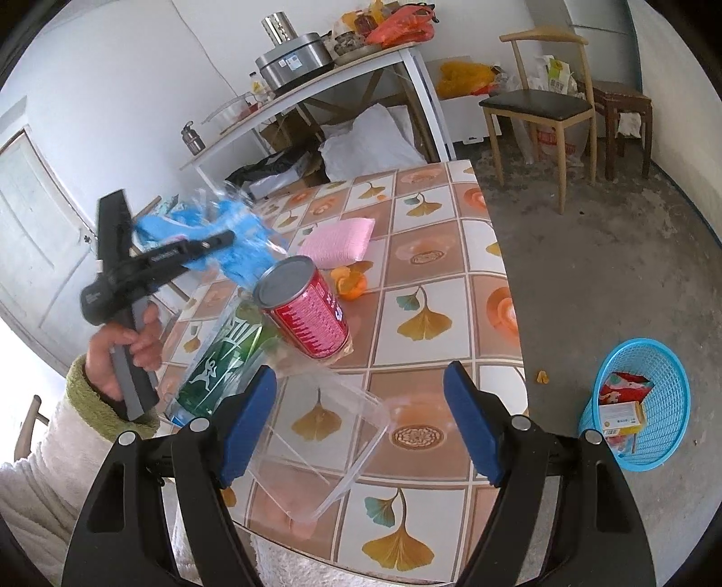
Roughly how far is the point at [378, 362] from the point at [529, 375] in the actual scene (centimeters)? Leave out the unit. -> 54.9
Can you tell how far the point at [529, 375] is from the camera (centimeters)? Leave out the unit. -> 58.2
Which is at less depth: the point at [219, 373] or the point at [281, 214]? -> point at [219, 373]
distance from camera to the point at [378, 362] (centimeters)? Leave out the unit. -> 24.7
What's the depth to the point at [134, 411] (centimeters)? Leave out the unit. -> 16.6
